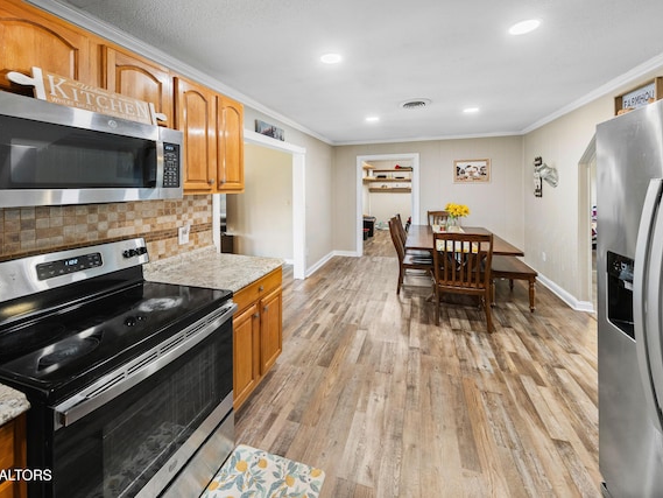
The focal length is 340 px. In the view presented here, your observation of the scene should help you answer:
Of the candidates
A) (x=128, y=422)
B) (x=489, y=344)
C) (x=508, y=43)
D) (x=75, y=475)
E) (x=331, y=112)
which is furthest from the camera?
(x=331, y=112)

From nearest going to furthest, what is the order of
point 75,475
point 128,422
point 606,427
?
point 75,475, point 128,422, point 606,427

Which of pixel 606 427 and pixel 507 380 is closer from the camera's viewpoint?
pixel 606 427

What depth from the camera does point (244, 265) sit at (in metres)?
2.34

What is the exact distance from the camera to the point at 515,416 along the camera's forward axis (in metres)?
2.15

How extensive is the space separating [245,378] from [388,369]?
3.91ft

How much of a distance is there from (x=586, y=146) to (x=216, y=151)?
4.03 m

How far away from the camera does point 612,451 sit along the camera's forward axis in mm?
1435

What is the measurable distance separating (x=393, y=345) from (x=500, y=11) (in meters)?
2.57

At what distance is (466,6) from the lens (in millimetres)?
1985

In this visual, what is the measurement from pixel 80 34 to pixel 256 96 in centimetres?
241

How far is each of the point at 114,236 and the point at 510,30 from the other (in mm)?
2804

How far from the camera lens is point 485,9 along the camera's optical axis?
2027 mm

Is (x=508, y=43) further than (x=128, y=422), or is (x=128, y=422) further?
(x=508, y=43)

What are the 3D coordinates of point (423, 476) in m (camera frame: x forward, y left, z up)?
(1.70, -0.45, -1.12)

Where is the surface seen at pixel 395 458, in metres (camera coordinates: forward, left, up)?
(1.81, -0.33, -1.10)

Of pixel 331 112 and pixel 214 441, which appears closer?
pixel 214 441

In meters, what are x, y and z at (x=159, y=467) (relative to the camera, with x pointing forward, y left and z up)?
(1.29, 0.66, -0.84)

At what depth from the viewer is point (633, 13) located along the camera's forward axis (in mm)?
2116

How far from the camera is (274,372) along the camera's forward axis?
263 centimetres

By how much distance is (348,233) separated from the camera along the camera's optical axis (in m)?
7.52

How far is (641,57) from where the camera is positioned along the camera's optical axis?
2.82m

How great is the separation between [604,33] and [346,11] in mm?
1791
